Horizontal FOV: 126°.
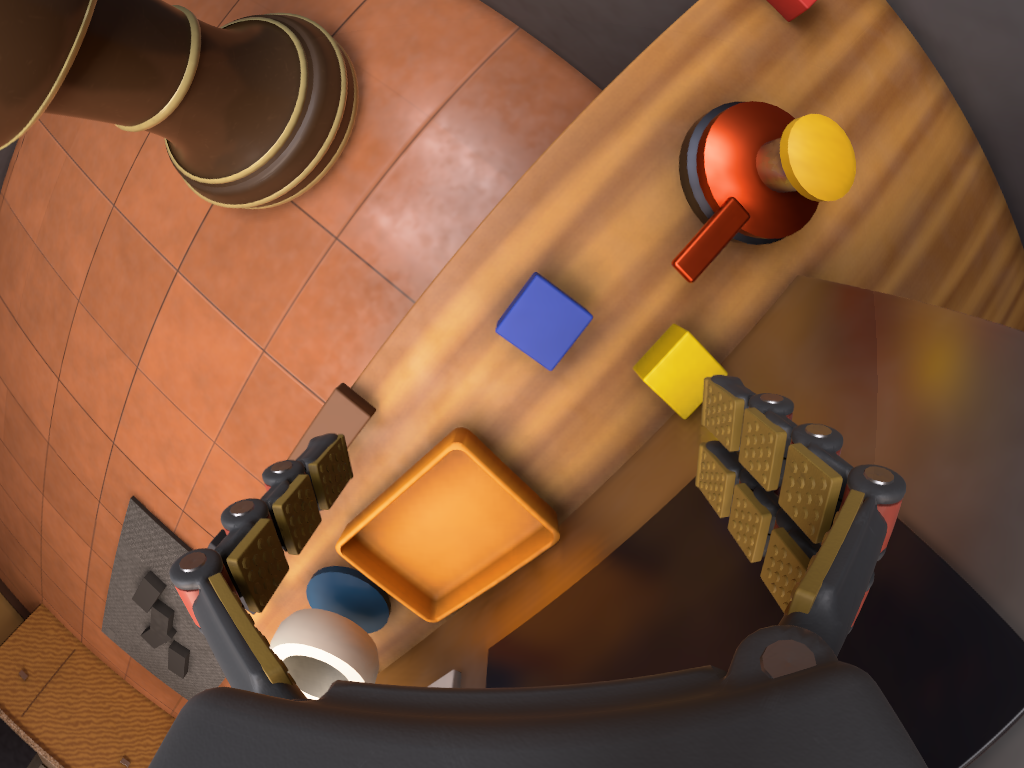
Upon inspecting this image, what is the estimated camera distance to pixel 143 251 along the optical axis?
112.3cm

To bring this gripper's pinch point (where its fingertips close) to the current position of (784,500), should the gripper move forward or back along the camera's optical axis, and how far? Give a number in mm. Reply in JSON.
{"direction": "back", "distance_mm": 63}

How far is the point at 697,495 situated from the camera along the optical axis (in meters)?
0.261

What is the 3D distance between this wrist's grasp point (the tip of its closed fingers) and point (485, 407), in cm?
19.4

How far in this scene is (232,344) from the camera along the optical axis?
3.992 ft

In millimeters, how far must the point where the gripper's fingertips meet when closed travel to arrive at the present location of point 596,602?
160

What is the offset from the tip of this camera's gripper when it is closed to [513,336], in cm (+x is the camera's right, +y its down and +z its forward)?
(-0.3, -5.4, 14.1)

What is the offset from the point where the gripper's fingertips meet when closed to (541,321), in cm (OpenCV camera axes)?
(1.5, -6.4, 13.8)

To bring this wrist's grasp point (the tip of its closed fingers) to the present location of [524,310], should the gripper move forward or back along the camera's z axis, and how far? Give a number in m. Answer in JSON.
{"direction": "forward", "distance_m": 0.136}

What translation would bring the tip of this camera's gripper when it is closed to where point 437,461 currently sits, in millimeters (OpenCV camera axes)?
(-59, 34, 168)

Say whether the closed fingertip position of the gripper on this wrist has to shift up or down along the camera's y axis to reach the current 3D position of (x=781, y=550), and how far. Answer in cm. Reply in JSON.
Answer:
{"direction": "down", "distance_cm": 2.1}

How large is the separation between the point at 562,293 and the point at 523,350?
0.046 m

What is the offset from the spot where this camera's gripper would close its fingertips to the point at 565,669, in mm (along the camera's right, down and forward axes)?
(28, 148, 74)

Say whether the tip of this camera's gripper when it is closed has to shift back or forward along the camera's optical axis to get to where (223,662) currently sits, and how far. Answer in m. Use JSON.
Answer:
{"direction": "back", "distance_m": 0.100}

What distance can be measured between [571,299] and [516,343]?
0.154 feet

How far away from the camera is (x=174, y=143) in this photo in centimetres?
72.9

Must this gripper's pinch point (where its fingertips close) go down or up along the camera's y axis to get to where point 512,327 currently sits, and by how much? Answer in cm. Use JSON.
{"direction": "up", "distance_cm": 6.0}

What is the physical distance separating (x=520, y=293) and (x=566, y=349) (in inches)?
1.94

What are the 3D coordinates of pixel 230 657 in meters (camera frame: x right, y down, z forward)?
(-0.054, 0.053, 0.067)
